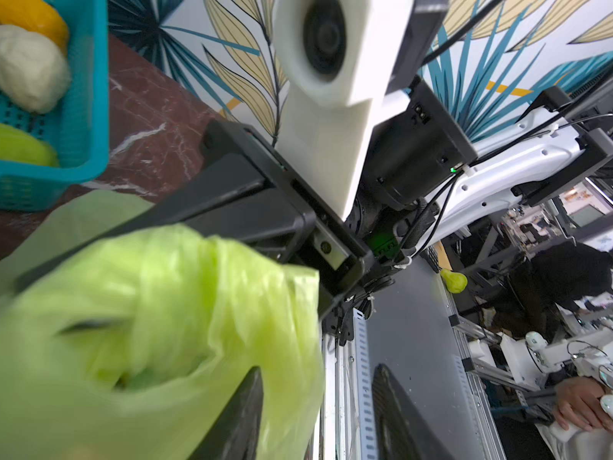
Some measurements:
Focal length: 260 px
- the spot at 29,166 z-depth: 8.4 inches.
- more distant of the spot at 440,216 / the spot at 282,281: The spot at 440,216.
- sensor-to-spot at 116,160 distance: 14.9 inches.
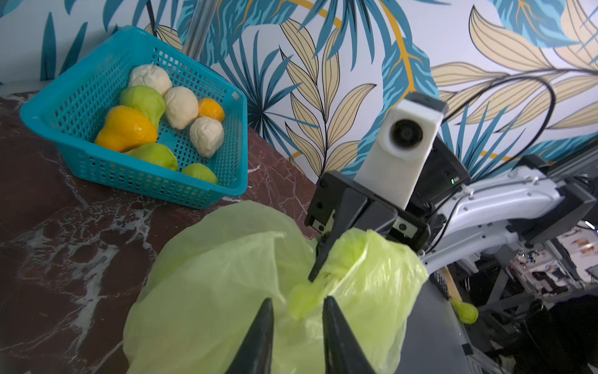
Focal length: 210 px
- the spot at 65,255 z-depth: 10.1 inches.
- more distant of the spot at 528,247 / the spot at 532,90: The spot at 532,90.
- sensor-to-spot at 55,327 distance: 8.7 inches.
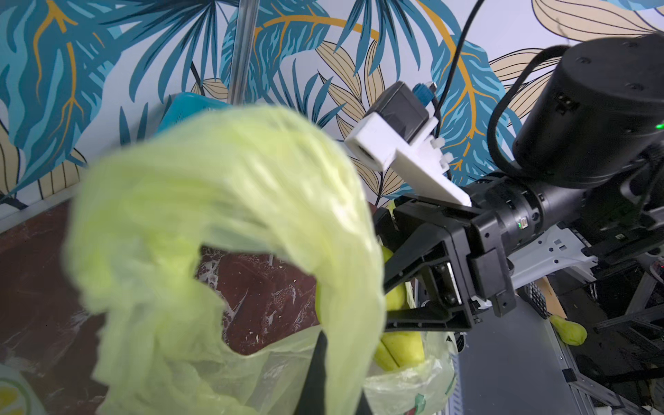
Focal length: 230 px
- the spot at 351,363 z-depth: 2.8 inches.
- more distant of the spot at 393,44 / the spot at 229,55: The spot at 229,55.
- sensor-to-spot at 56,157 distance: 15.5 inches.
